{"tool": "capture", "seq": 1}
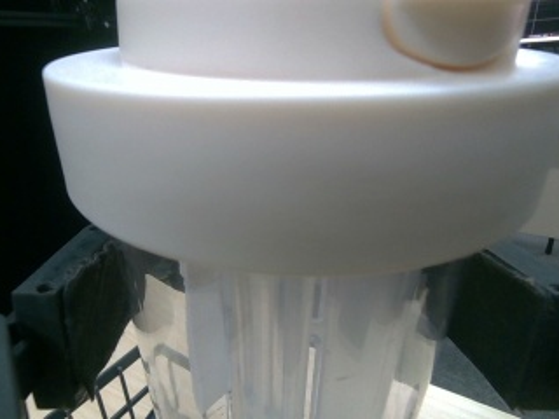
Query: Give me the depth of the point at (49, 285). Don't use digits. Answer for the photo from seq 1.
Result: Six centimetres.
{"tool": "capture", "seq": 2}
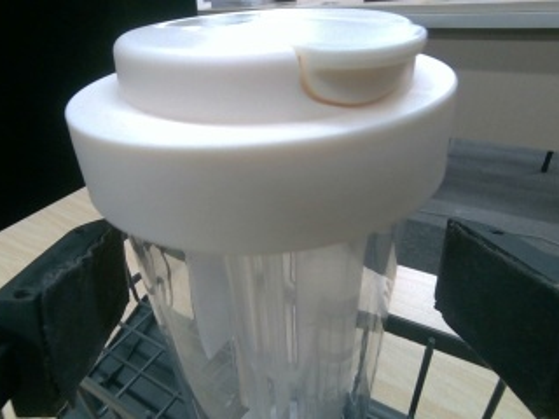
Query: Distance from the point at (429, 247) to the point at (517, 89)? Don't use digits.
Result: Fifty-seven centimetres.
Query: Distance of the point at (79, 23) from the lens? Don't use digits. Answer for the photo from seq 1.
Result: One hundred five centimetres.
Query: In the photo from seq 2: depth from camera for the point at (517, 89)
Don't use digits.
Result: One hundred twenty-six centimetres.
